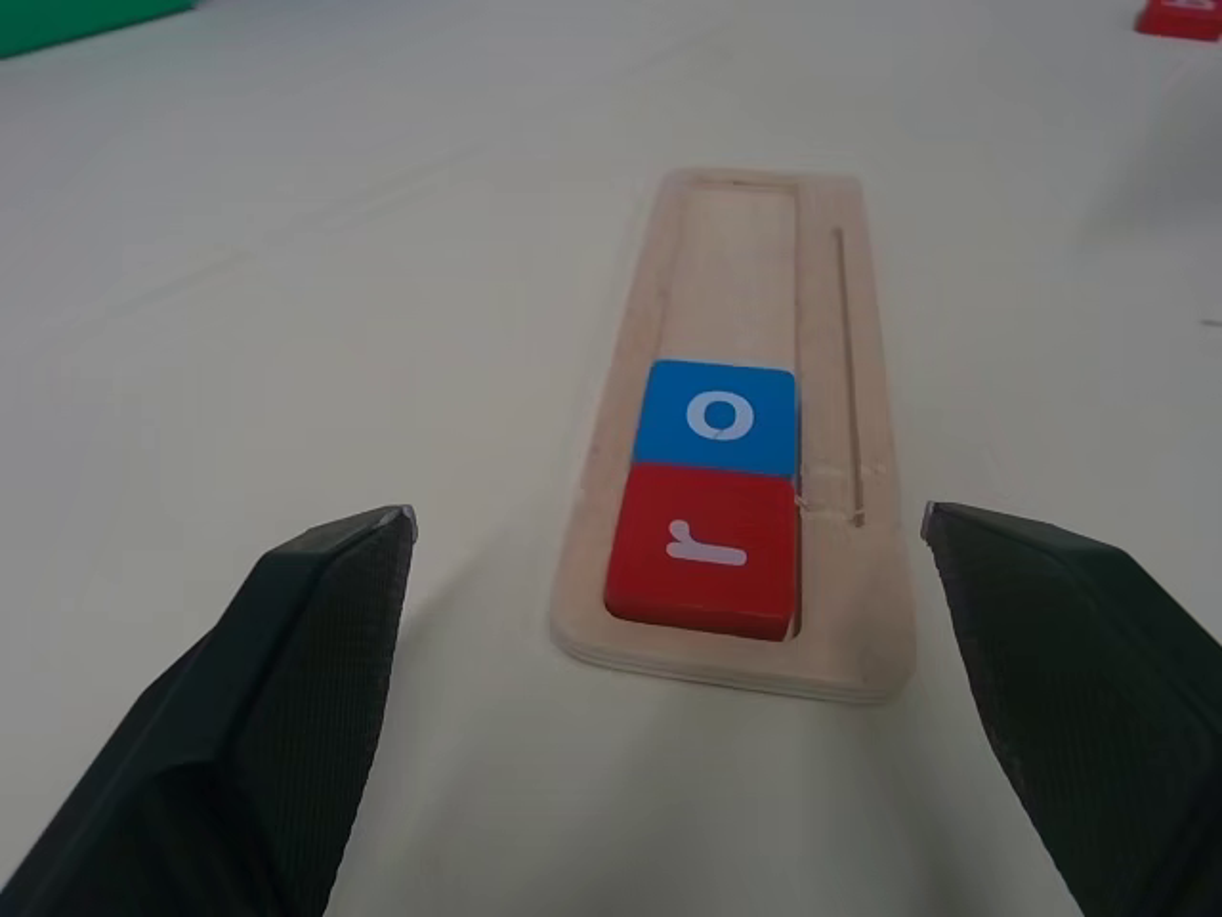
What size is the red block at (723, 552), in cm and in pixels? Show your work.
Real size ≈ 3.1 cm
Opposite edges: (616, 539), (796, 561)
Size in pixels = √((796 − 616)² + (561 − 539)²) = 181 px
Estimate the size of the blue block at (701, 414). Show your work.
Real size ≈ 3.1 cm
Opposite edges: (642, 408), (796, 425)
Size in pixels = √((796 − 642)² + (425 − 408)²) = 155 px
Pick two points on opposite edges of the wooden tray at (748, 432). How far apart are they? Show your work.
Real size ≈ 6.1 cm
Opposite edges: (595, 423), (891, 442)
Size in pixels = √((891 − 595)² + (442 − 423)²) = 297 px
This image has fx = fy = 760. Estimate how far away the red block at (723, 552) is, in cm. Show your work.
Distance = focal length × real size ÷ size in pixels = 760 × 3.1 ÷ 181 = 13.0 cm
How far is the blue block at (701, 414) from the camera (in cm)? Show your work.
Distance = focal length × real size ÷ size in pixels = 760 × 3.1 ÷ 155 = 15.2 cm
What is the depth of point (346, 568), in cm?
7.9
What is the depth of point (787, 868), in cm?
10.5
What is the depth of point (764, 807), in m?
0.11
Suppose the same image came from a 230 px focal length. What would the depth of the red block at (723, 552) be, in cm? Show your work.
Distance = focal length × real size ÷ size in pixels = 230 × 3.1 ÷ 181 = 3.9 cm
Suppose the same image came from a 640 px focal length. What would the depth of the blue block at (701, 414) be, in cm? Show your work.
Distance = focal length × real size ÷ size in pixels = 640 × 3.1 ÷ 155 = 12.8 cm
